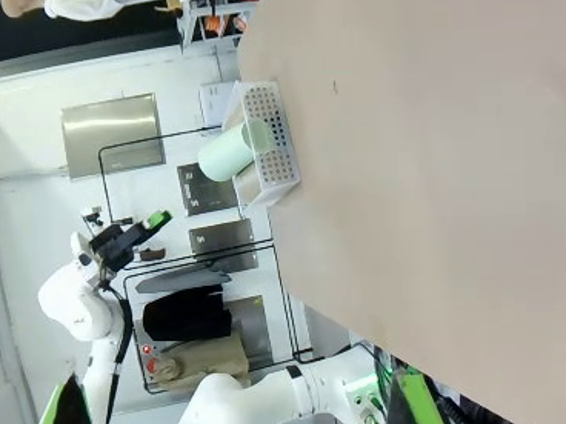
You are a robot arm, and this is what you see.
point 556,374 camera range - 0.38 m
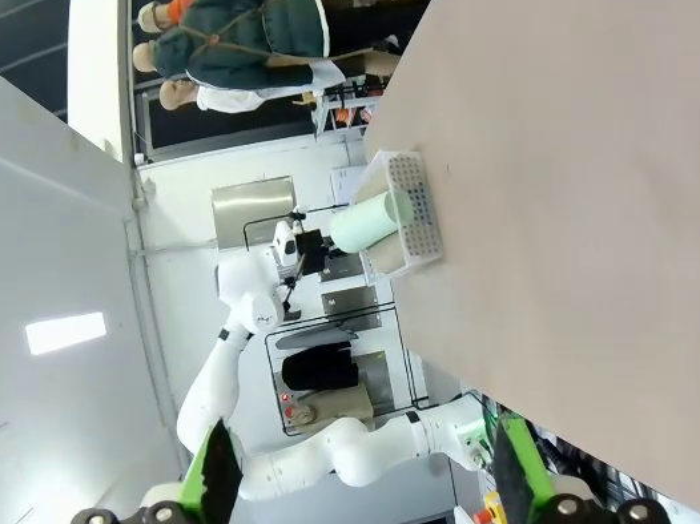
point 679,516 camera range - 0.44 m
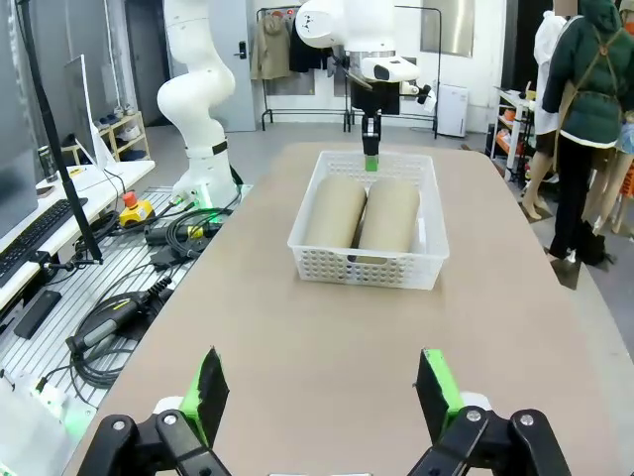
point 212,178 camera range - 0.92 m
